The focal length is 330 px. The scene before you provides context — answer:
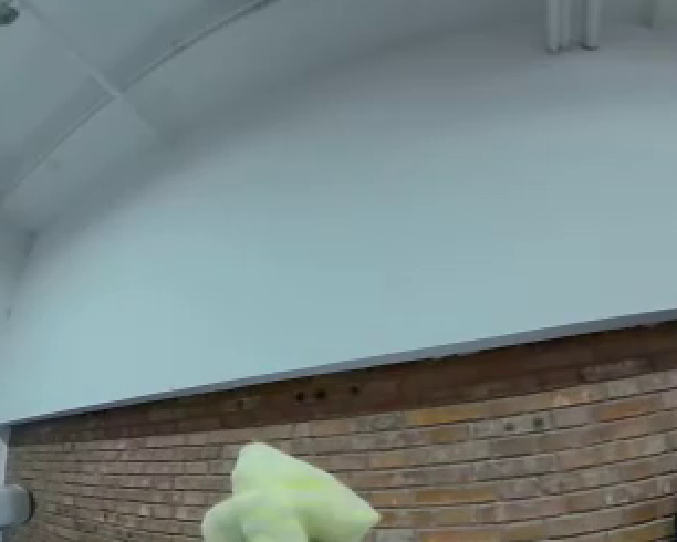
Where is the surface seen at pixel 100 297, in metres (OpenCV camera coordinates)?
(-1.267, 0.072, 1.559)

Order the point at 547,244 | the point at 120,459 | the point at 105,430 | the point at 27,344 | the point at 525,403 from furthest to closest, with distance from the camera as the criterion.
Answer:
the point at 27,344 > the point at 105,430 > the point at 120,459 > the point at 547,244 > the point at 525,403

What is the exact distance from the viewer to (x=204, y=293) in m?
1.30

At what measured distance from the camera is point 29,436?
144.1cm

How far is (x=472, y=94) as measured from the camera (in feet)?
4.88

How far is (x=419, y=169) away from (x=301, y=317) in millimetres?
713

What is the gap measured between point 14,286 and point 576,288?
3.60 meters

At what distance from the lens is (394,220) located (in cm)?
121.9

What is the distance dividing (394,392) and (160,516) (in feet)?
3.50

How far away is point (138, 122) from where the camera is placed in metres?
2.00

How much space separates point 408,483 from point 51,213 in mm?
3238

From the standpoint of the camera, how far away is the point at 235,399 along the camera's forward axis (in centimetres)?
116.4

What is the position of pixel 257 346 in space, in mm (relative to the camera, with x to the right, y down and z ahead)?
(-272, 247, 1096)

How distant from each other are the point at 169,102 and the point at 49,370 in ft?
5.81

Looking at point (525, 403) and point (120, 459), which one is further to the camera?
point (120, 459)

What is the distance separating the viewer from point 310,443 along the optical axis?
998 mm

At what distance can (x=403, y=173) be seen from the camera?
1325 mm

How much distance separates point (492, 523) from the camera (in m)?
0.74

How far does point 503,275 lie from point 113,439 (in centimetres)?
175.1

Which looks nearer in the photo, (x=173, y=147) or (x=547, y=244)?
(x=547, y=244)

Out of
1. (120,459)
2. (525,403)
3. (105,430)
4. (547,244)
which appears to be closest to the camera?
(525,403)

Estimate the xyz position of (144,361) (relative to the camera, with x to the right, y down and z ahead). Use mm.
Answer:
(-807, 343, 1221)

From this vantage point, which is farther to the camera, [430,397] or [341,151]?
[341,151]
